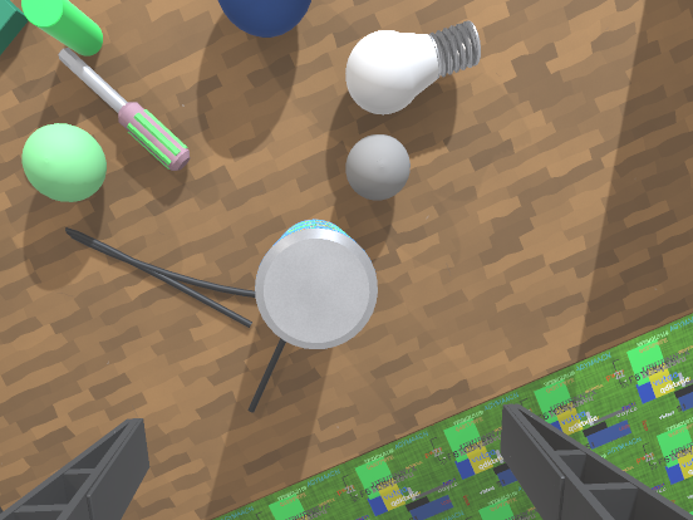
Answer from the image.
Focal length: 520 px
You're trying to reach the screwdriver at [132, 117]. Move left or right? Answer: left
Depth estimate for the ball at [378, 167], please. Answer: 30.2 centimetres
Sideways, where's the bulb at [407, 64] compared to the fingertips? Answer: 5.0 centimetres right
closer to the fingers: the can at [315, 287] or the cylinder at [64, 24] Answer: the can
